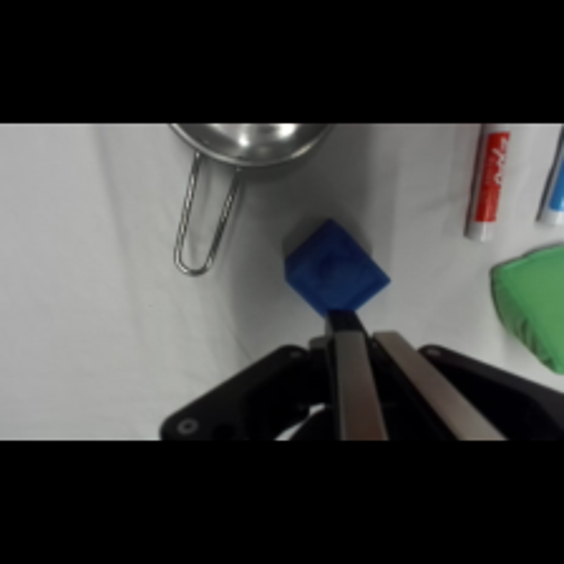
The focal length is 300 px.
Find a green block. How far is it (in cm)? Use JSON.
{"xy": [530, 290], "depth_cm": 25.9}
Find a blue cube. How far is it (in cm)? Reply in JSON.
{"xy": [331, 270], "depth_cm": 22.3}
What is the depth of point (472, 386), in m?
0.096
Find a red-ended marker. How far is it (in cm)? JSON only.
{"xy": [497, 137], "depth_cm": 22.9}
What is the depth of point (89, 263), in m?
0.267
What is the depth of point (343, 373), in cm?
9.3
